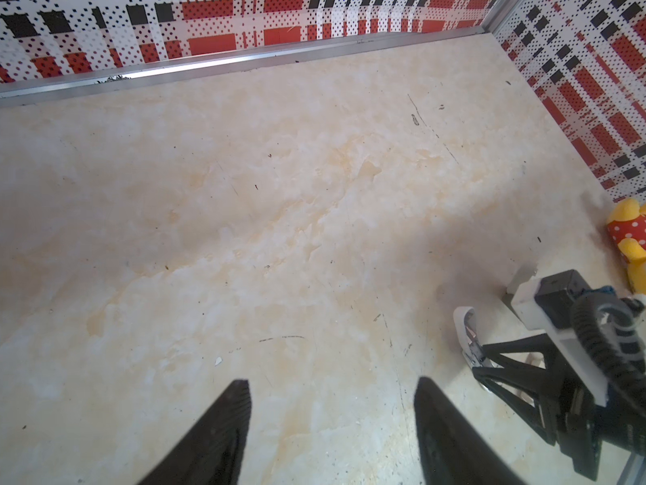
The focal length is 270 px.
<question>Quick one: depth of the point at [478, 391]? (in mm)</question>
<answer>Maybe 338 mm.</answer>
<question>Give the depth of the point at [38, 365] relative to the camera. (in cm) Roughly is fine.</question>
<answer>Depth: 24 cm.</answer>
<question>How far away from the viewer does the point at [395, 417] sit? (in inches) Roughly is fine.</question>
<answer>It's roughly 12 in from the lens.</answer>
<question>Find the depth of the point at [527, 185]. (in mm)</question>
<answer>Roughly 490 mm from the viewpoint.</answer>
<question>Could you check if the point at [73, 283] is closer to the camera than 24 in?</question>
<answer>yes</answer>
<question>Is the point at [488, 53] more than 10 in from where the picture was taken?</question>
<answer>yes</answer>
